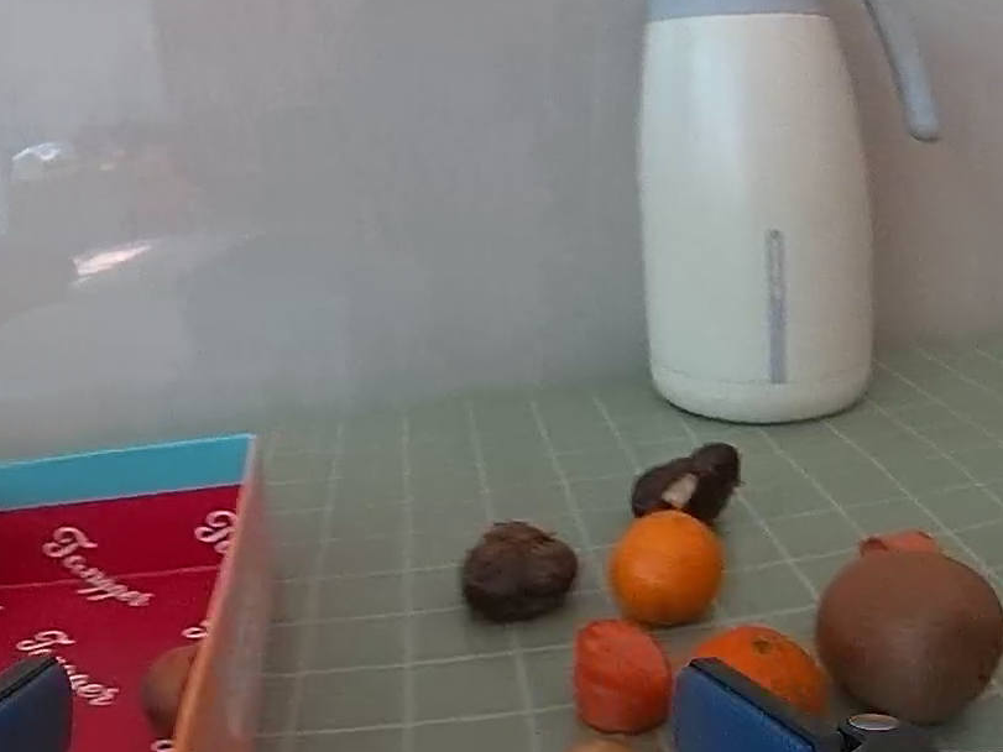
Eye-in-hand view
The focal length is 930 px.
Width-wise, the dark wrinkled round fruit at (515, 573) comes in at 3.7 centimeters.
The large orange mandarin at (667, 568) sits 27.8 centimeters from the camera.
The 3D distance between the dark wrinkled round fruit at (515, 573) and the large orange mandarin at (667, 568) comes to 5.1 centimeters.
